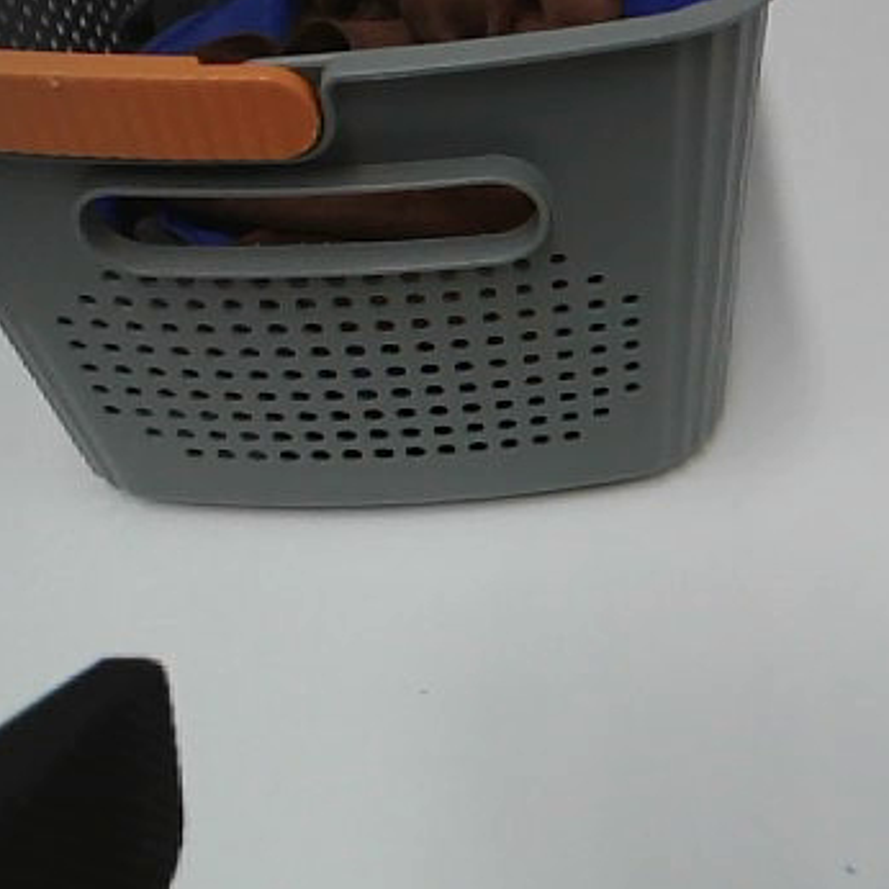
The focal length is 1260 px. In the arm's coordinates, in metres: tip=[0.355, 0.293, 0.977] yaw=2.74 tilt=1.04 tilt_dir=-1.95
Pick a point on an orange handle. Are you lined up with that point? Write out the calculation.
Orange handle: pixel (52, 96)
Where the gripper would land if it went straight down: below the picture
Gap right in the picture ≈ -0.133 m
Gap up in the picture ≈ 0.192 m
Picture right, in the arm's axes = (cos(yaw), sin(yaw)) = (cos(2.74), sin(2.74)) = (-0.920, 0.391)
Picture up, in the arm's axes = (-sin(yaw), cos(yaw)) = (-0.391, -0.920)
Move = gap right × picture right + gap up × picture up = -0.133 × (-0.920, 0.391) + 0.192 × (-0.391, -0.920) = (0.047, -0.229) m
Target = tip + move = (0.355, 0.293) + (0.047, -0.229) = (0.402, 0.064) m
Distance to move = √(0.047² + (-0.229)²) = 0.234 m
Lined up (within 0.02 m)? 0.234 ≥ 0.02, so no
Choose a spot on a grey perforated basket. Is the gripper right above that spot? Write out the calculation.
Grey perforated basket: pixel (402, 343)
Where the gripper would land if it went straight down: below the picture
Gap right in the picture ≈ -0.066 m
Gap up in the picture ≈ 0.198 m
Picture right, in the arm's axes = (cos(yaw), sin(yaw)) = (cos(2.74), sin(2.74)) = (-0.920, 0.391)
Picture up, in the arm's axes = (-sin(yaw), cos(yaw)) = (-0.391, -0.920)
Move = gap right × picture right + gap up × picture up = -0.066 × (-0.920, 0.391) + 0.198 × (-0.391, -0.920) = (-0.017, -0.208) m
Target = tip + move = (0.355, 0.293) + (-0.017, -0.208) = (0.338, 0.085) m
Distance to move = √((-0.017)² + (-0.208)²) = 0.209 m
Lined up (within 0.02 m)? 0.209 ≥ 0.02, so no
